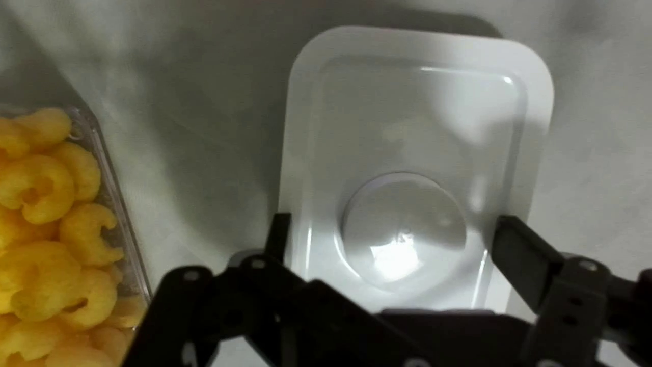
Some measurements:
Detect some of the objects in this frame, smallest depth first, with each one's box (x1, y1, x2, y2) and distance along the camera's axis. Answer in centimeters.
- yellow puff snack: [0, 118, 30, 166]; 15.3 cm
- yellow puff snack: [0, 290, 19, 314]; 15.8 cm
- yellow puff snack: [0, 241, 81, 321]; 16.0 cm
- yellow puff snack: [0, 155, 74, 224]; 16.2 cm
- yellow puff snack: [0, 206, 58, 249]; 16.2 cm
- yellow puff snack: [0, 320, 65, 363]; 16.8 cm
- yellow puff snack: [14, 108, 72, 152]; 16.8 cm
- white plastic tray: [279, 27, 553, 311]; 17.0 cm
- white round object: [341, 173, 467, 291]; 17.2 cm
- yellow puff snack: [59, 203, 124, 267]; 17.6 cm
- yellow puff snack: [59, 269, 117, 330]; 18.0 cm
- yellow puff snack: [48, 142, 101, 201]; 18.2 cm
- yellow puff snack: [90, 327, 128, 366]; 18.8 cm
- clear plastic container: [0, 104, 151, 304]; 19.1 cm
- yellow puff snack: [99, 264, 124, 285]; 19.6 cm
- yellow puff snack: [104, 296, 146, 329]; 20.2 cm

